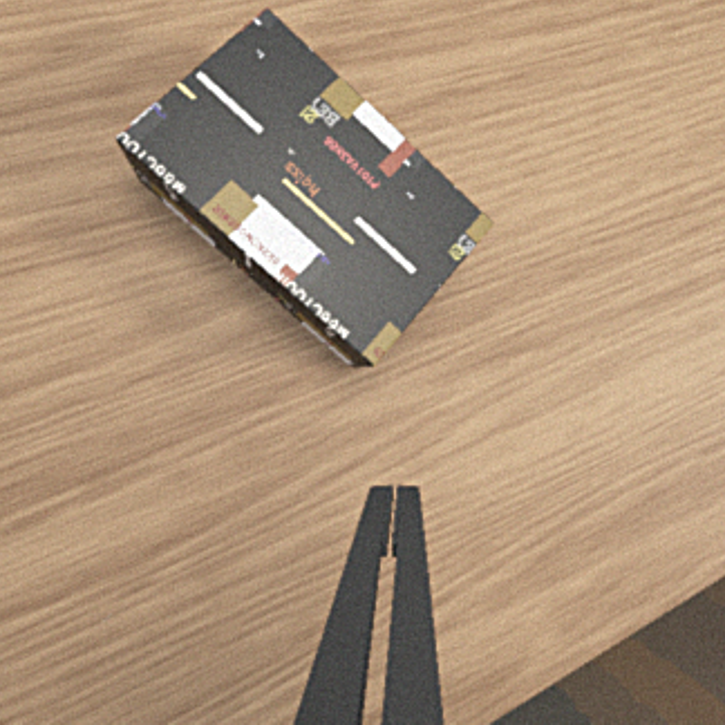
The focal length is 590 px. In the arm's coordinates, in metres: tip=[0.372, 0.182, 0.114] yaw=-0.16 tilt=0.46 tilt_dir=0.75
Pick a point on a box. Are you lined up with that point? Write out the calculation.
Box: pixel (305, 189)
Going straight down, the gripper lands at: (317, 427)
Gap right in the picture ≈ -0.014 m
Gap up in the picture ≈ 0.119 m
Picture right, in the arm's axes = (cos(yaw), sin(yaw)) = (cos(-0.16), sin(-0.16)) = (0.987, -0.159)
Picture up, in the arm's axes = (-sin(yaw), cos(yaw)) = (0.159, 0.987)
Move = gap right × picture right + gap up × picture up = -0.014 × (0.987, -0.159) + 0.119 × (0.159, 0.987) = (0.005, 0.120) m
New position = tip + move = (0.372, 0.182) + (0.005, 0.120) = (0.377, 0.302) m
Distance to move = √(0.005² + 0.120²) = 0.120 m
Lined up (within 0.02 m)? 0.120 ≥ 0.02, so no
